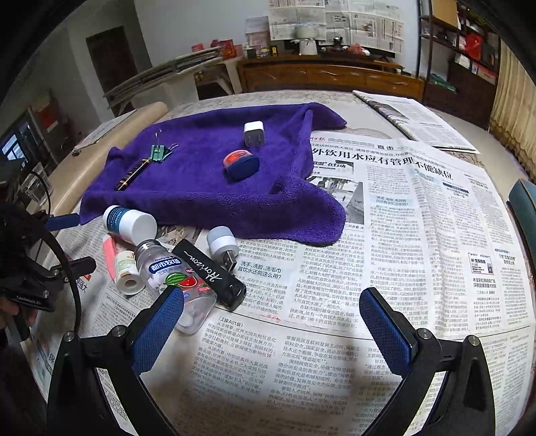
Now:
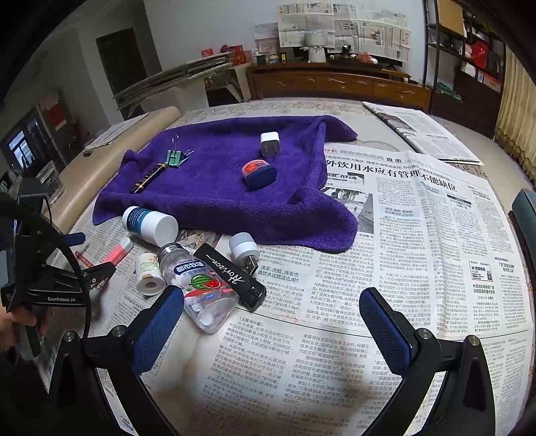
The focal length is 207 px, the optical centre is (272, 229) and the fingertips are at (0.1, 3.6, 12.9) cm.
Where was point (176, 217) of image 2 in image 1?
[154, 214]
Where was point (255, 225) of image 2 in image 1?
[233, 218]
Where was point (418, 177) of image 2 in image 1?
[412, 164]
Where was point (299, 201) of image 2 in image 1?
[279, 190]
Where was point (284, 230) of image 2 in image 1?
[266, 222]
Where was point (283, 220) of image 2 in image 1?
[263, 211]
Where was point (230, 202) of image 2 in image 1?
[208, 194]
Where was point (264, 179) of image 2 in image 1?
[246, 169]
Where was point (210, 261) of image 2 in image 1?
[188, 257]
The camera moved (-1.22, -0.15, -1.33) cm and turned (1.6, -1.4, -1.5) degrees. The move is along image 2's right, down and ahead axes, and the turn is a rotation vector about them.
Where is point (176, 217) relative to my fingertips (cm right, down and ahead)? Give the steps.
Same point in image 1: (154, 214)
Lens distortion: too large to triangulate
Depth ~ 20.5 cm
Right of the camera ~ -10.3 cm
Down from the camera ~ -1.3 cm
Offset = (right, down, depth) - fingertips = (-10.3, -1.3, 20.5) - (0.1, 3.6, 12.9) = (-10.4, -4.9, 7.6) cm
Between the fingers? no
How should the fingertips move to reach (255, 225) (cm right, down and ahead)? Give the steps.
Same point in image 1: (233, 218)
Lens distortion: small
With the camera's turn undone = (233, 218) rotated by (-1.6, 1.4, 1.5) degrees = (238, 223)
Disparity in x = 238 - 255 = -17 px
Pixels from centre = 238 - 272 = -34 px
Depth = (focal length * move right - pixels from centre * move ahead) / disparity = (207 * (-1.22) - (-34) * (-1.33)) / (-17) = (-252.54 - 45.22) / (-17) = -297.76 / (-17) = 17.5 cm
Right of the camera = (x - centre x) * depth / focal length = (255 - 272) * 17.5 / 207 = -1.4 cm
Down from the camera = (y - centre y) * depth / focal length = (225 - 229) * 17.5 / 207 = -0.3 cm
Offset = (right, down, depth) - fingertips = (-1.4, -0.3, 17.5) - (0.1, 3.6, 12.9) = (-1.5, -3.9, 4.6) cm
Between the fingers? no
